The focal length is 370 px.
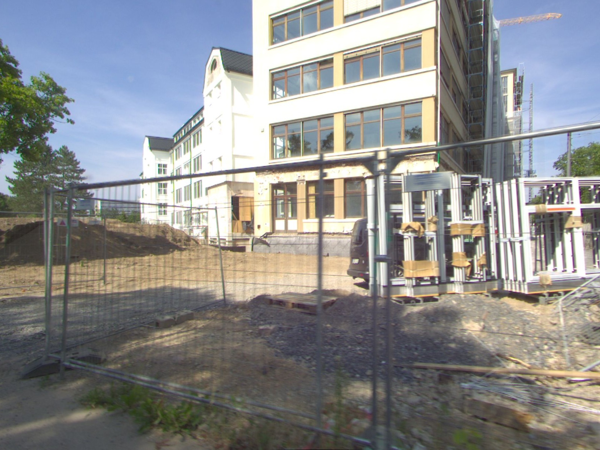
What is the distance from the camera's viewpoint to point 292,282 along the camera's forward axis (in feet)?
36.5

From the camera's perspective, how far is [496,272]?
7527mm

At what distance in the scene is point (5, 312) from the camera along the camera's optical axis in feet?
24.5

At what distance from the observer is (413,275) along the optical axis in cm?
683

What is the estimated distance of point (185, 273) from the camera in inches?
516

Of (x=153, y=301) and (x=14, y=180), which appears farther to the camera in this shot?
(x=14, y=180)

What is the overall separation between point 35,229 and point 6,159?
394 cm

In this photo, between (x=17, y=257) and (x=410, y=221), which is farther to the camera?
(x=17, y=257)

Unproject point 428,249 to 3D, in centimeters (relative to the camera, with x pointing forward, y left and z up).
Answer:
(715, -254, -47)

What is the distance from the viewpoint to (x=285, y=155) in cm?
2678

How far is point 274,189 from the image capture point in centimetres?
2751

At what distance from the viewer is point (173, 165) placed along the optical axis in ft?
250

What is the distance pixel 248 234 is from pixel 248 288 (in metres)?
30.5

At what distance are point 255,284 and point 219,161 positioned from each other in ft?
106

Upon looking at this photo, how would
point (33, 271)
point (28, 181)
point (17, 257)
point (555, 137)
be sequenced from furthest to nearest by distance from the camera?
point (28, 181)
point (17, 257)
point (33, 271)
point (555, 137)

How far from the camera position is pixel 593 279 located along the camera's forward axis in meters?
7.39

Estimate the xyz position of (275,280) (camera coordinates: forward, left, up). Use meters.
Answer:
(11.52, 0.78, -1.66)

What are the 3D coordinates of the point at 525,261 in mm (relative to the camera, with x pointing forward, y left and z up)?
(7293, -4594, -724)

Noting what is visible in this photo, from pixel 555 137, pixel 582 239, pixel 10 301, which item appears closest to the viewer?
pixel 555 137

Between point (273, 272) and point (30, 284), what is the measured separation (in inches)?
278

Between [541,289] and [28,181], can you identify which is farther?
[28,181]

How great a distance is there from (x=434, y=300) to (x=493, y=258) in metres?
1.52

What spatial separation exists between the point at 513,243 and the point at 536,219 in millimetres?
1248
